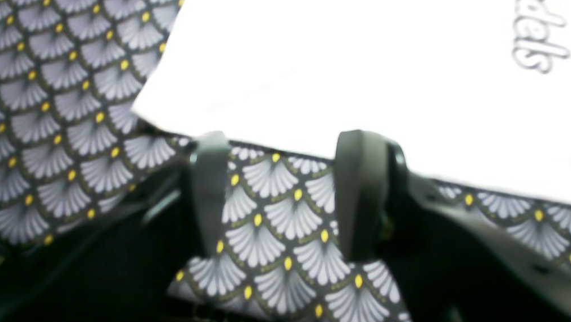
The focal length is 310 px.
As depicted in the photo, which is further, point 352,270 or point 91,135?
point 91,135

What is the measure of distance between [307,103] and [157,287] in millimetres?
147

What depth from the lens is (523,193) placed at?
174 mm

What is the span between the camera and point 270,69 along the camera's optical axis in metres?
0.206

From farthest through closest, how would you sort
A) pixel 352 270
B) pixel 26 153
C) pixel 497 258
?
pixel 26 153 > pixel 352 270 > pixel 497 258

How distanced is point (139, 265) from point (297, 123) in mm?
138

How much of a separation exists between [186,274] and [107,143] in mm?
97

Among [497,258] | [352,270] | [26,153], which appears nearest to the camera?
[497,258]

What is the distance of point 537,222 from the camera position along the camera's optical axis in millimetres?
169

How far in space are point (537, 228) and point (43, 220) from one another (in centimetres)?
28.1

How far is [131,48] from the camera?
21.4cm

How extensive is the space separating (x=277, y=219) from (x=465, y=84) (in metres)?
0.148

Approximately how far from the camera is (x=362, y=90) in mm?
200

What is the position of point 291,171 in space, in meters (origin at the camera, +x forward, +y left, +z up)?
(0.185, -0.004, -0.006)

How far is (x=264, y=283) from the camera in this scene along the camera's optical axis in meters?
0.164

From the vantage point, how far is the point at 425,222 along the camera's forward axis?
0.074 meters

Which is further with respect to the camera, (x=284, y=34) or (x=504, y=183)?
(x=284, y=34)

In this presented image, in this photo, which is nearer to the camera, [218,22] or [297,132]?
[297,132]

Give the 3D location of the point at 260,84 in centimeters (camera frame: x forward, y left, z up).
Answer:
(20.3, 1.6, 5.0)

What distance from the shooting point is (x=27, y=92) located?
20.3cm

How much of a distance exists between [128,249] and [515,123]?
0.218 meters

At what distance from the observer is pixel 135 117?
0.198 m

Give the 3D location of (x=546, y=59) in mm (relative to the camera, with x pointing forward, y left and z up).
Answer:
(202, -172, 67)
